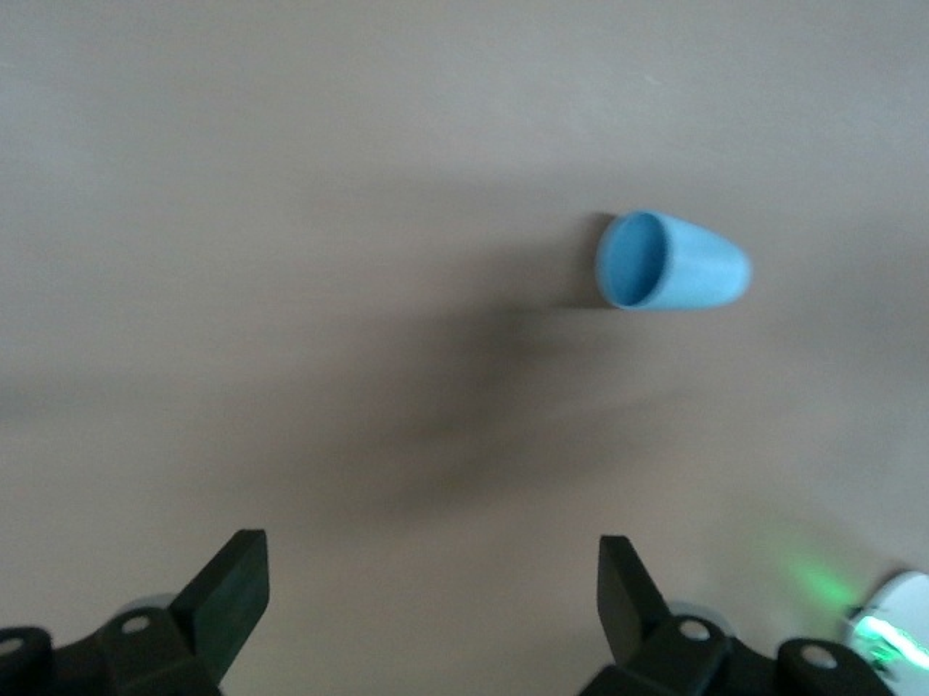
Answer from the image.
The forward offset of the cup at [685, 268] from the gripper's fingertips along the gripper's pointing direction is 26 centimeters.
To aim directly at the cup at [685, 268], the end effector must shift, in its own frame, up.
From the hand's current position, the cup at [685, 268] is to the right.
